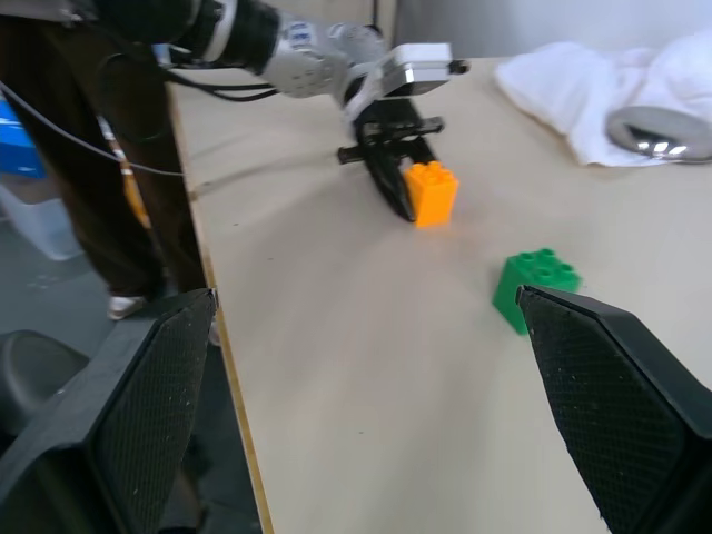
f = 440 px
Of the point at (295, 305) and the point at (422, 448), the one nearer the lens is the point at (422, 448).
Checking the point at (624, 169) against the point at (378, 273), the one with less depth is the point at (378, 273).
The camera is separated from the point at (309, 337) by twenty-six centimetres.
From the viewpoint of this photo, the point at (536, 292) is ten centimetres away.
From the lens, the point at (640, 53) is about sixty-six centimetres away.
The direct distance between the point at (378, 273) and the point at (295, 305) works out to seven centimetres.
